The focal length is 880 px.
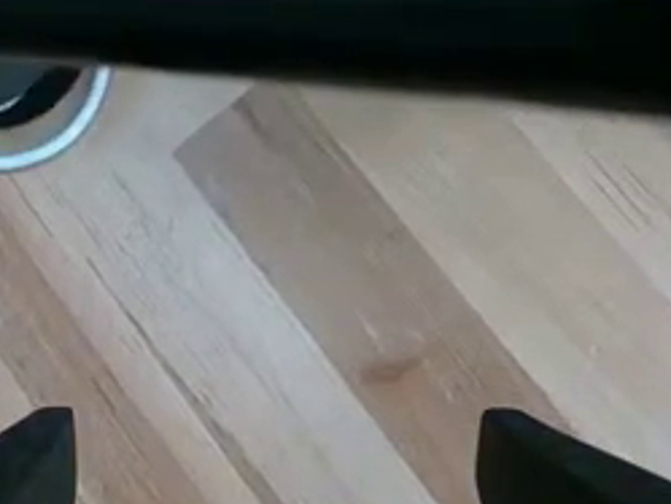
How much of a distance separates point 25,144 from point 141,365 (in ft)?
0.28

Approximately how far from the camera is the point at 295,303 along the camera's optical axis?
0.27 meters

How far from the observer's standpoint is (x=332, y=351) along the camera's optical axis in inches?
10.46

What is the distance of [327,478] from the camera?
10.23 inches

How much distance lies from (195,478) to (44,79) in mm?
138

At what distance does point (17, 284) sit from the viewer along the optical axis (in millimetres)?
278

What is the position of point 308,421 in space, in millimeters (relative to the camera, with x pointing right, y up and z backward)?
(-9, -51, -263)

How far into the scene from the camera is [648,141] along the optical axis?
0.27 metres

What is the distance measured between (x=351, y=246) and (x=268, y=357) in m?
0.04

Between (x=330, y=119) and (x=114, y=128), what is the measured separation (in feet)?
0.23

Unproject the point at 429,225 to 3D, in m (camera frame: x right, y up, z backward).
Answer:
(0.027, 0.008, -0.269)

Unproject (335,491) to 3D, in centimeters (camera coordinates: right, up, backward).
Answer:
(-0.1, -7.2, -25.9)

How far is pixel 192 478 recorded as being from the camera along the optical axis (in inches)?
10.37

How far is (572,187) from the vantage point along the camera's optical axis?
26.7 centimetres

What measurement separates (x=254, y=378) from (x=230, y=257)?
0.127 ft

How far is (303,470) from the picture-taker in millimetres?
261

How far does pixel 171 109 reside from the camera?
0.28 meters

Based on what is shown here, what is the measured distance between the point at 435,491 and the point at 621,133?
0.12 meters
